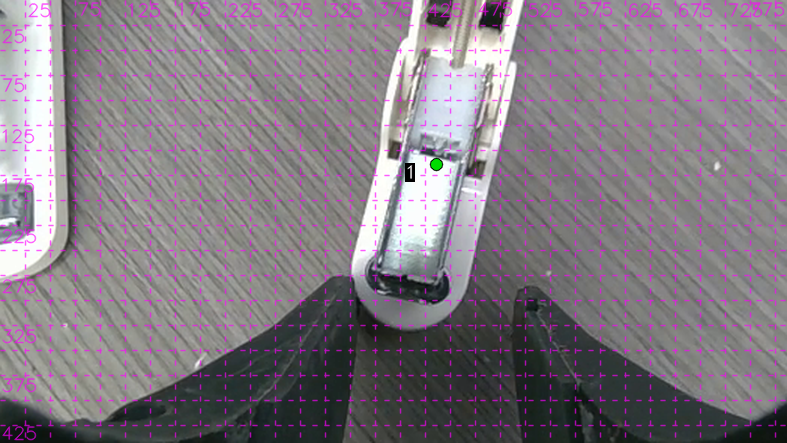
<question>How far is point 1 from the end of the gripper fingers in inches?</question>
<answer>1.2 in</answer>
